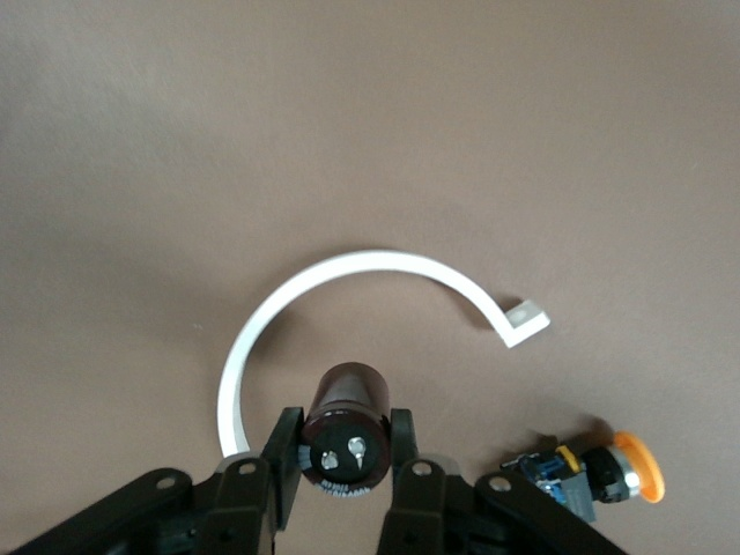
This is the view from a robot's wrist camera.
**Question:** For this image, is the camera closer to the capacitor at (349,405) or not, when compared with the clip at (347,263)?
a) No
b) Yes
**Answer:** b)

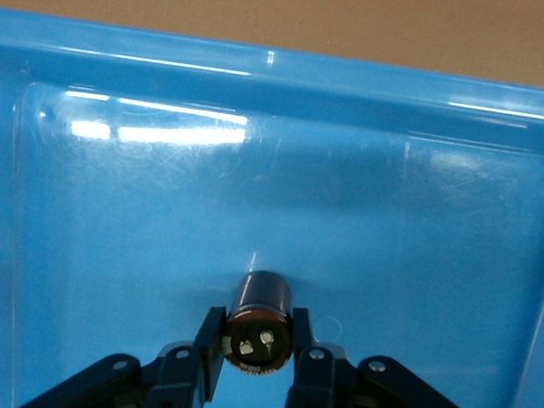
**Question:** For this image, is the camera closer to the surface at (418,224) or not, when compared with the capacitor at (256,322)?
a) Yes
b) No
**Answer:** b)

